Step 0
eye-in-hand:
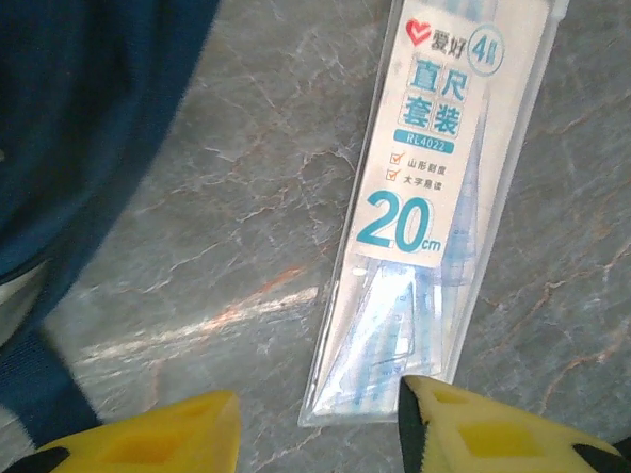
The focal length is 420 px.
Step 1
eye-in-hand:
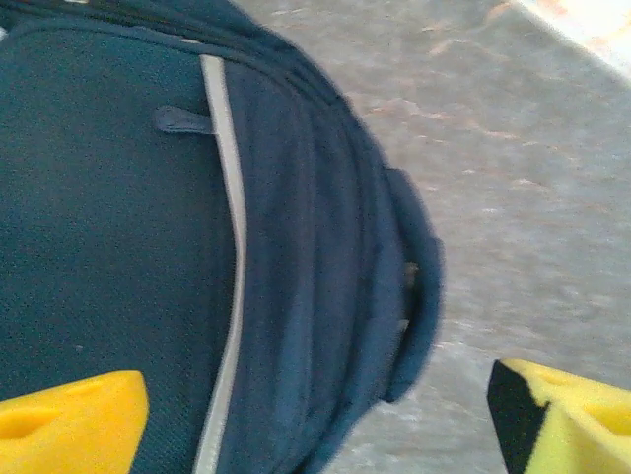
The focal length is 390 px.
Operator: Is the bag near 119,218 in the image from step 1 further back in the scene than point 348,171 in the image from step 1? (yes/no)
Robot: no
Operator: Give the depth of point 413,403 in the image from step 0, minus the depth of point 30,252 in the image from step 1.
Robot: -8.6 cm
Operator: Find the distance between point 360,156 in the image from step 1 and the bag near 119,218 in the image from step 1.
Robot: approximately 13.5 cm
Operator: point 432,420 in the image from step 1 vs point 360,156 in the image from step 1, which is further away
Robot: point 432,420 in the image from step 1
